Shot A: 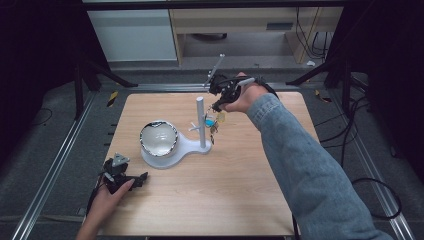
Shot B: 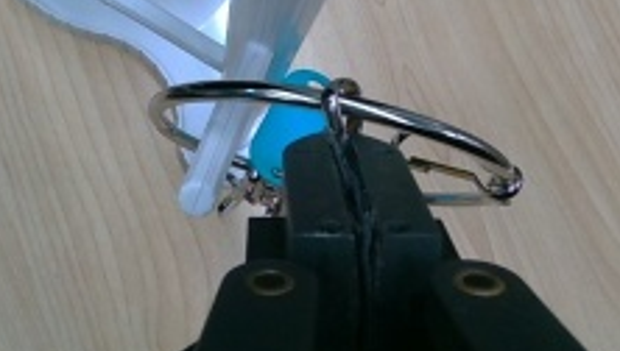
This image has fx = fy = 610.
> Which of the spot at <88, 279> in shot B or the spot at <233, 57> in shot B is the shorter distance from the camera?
the spot at <233, 57> in shot B
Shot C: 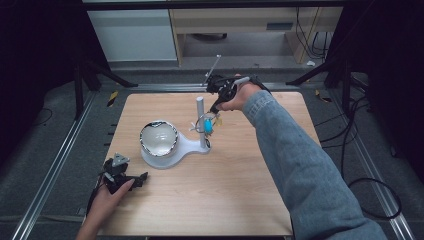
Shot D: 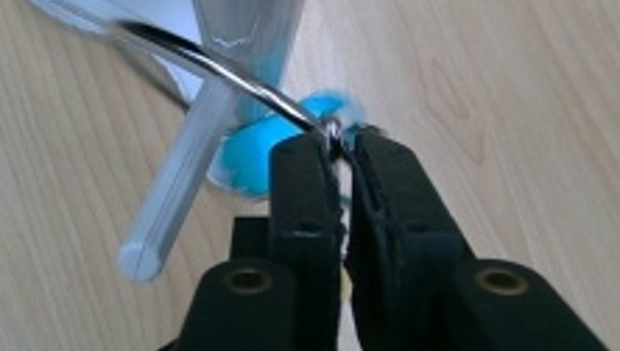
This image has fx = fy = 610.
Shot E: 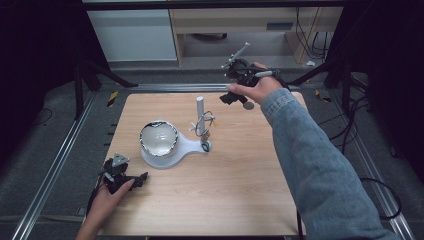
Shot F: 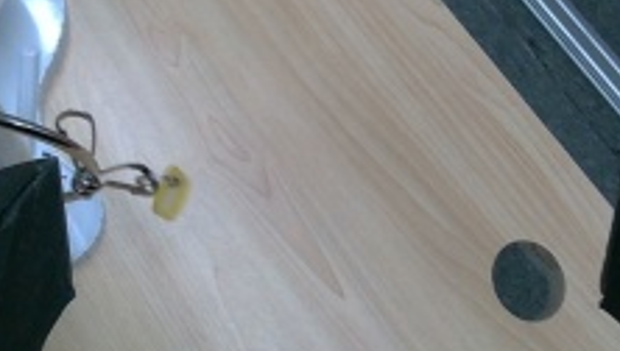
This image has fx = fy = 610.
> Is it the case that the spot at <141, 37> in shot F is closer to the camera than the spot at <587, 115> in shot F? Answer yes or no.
yes
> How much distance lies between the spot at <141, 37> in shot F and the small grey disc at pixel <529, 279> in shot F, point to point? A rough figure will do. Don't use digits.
two hundred eighty-four millimetres
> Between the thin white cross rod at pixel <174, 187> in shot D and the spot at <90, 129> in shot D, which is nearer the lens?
the thin white cross rod at pixel <174, 187> in shot D
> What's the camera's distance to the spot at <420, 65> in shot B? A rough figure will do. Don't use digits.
three hundred fifty-four millimetres
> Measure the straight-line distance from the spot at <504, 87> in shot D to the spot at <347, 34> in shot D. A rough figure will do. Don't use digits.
eighty-nine millimetres
